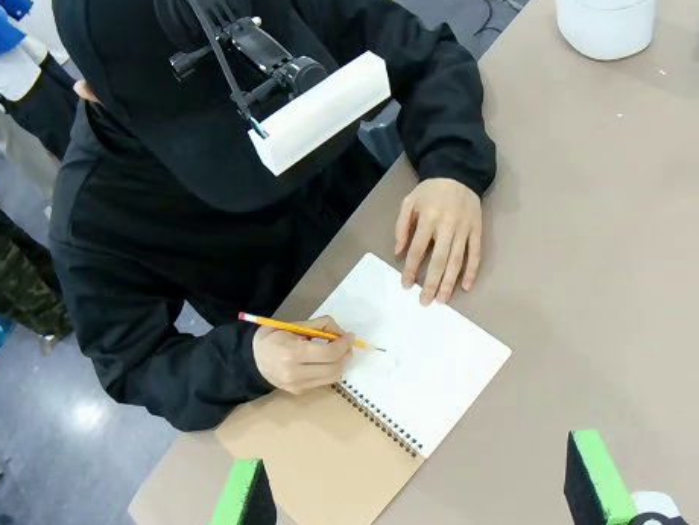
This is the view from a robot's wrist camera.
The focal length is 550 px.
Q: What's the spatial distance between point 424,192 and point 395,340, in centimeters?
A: I get 16.2 centimeters.
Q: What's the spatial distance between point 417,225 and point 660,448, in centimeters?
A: I get 34.6 centimeters.
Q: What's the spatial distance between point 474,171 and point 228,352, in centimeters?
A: I get 33.5 centimeters.
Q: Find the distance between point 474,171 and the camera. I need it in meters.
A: Estimated at 0.597 meters.
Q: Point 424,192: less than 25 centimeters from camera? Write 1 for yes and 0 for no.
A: 0
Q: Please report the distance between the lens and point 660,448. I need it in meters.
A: About 0.443 meters from the camera.
